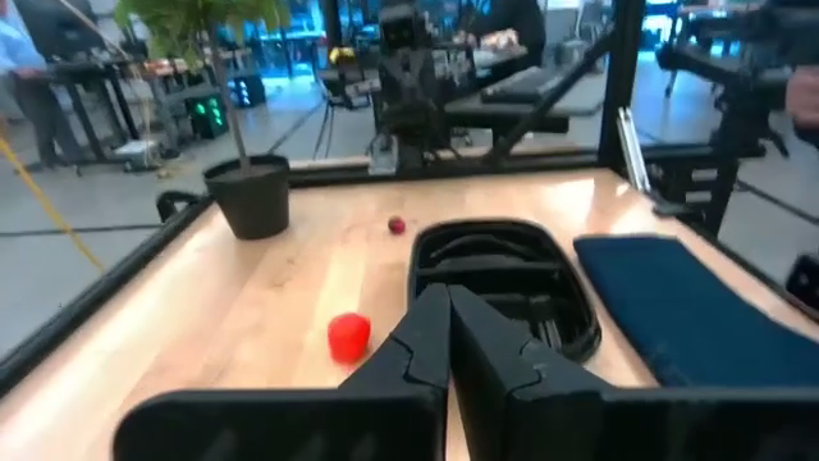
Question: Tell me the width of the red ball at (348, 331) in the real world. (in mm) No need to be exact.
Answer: 36 mm

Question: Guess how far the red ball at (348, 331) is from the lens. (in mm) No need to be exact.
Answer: 364 mm

